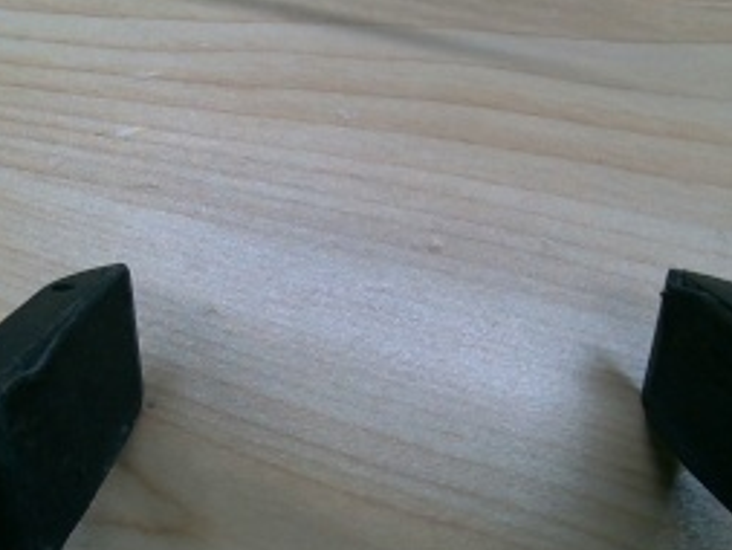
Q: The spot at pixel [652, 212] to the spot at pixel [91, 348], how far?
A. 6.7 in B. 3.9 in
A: B
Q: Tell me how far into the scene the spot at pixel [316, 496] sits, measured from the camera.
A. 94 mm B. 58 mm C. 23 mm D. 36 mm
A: A
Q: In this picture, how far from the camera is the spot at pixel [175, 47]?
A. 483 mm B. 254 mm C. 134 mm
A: C
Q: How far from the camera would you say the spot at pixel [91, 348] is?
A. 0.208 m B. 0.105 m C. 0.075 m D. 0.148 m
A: C
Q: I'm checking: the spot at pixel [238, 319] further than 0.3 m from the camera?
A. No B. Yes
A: A
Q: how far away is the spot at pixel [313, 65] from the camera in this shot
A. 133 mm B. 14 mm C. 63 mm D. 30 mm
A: A
